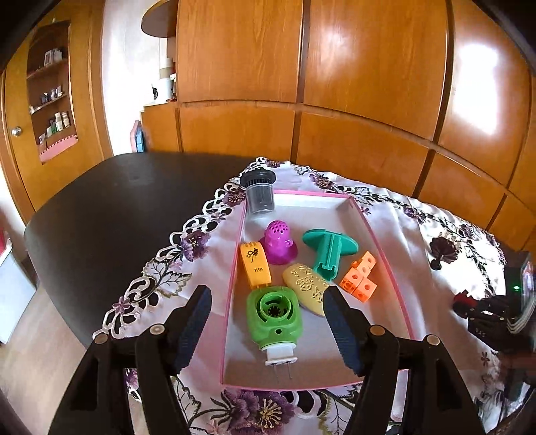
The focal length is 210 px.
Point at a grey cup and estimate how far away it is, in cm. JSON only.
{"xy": [260, 192], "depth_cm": 30.7}
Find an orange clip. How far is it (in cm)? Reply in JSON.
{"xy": [255, 265], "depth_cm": 22.1}
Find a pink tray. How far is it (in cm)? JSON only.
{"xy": [237, 267], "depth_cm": 23.2}
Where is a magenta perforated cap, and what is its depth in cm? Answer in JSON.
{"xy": [278, 242], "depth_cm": 25.4}
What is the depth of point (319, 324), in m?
0.200
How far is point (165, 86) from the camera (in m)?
0.563
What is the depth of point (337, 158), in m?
0.511
